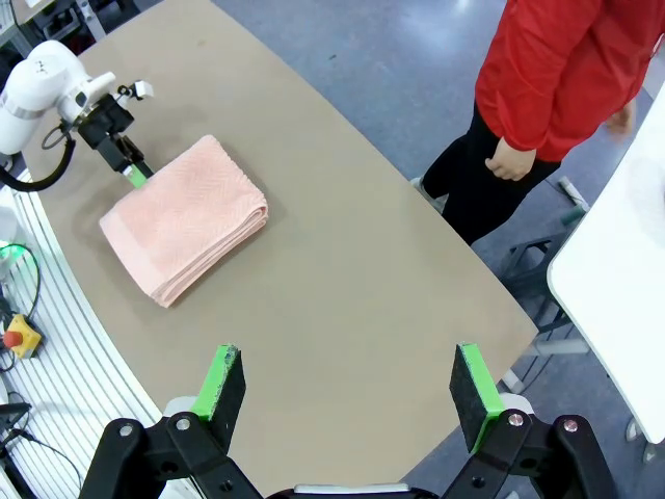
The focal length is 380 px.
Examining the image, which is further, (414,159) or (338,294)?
(414,159)

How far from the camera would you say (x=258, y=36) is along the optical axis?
1838 millimetres

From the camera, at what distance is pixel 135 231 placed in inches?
22.05

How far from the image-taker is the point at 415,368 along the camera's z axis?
60.1cm

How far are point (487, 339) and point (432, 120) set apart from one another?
1.45 metres

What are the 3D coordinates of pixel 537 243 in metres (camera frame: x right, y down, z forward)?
(0.896, -0.051, 1.485)

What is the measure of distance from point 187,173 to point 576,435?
631 mm

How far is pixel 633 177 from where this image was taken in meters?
0.74

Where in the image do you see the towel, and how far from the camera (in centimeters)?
[184, 217], 57.6 centimeters

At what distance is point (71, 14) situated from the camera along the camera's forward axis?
1.43 meters

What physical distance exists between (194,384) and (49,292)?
490 mm

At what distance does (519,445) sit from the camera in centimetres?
10.4

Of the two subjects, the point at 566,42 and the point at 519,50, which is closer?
the point at 566,42

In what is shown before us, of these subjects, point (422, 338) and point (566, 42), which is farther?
point (422, 338)

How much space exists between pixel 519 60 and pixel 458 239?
13.22 inches

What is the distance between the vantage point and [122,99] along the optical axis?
21.09 inches

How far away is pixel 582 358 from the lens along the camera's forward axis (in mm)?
1534

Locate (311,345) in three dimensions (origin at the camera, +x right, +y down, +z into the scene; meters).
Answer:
(-0.037, 0.147, 0.599)
